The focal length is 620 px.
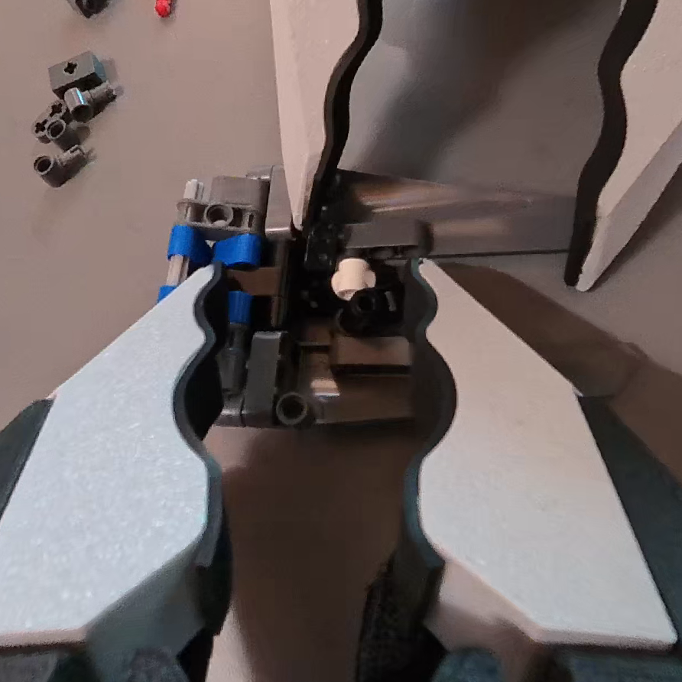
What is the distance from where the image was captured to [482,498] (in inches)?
3.05

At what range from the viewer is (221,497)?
0.076 m

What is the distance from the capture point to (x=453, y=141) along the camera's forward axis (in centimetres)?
17.1

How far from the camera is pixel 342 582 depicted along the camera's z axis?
0.145 m

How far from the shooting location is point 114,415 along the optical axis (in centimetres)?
8.8

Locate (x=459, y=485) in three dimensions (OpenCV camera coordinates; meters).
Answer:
(0.015, 0.018, 0.079)

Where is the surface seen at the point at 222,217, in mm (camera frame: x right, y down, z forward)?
(-31, -32, 157)

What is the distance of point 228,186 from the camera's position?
0.158 meters

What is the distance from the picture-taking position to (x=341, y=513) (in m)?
0.150

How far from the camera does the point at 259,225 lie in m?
0.156

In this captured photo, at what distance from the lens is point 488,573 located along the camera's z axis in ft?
0.224
